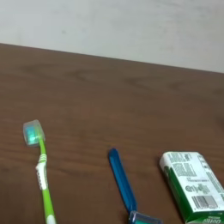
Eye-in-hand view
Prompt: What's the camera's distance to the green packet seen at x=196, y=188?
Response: Around 30.3 cm.

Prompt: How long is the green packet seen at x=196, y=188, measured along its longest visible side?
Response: Around 8.6 cm.

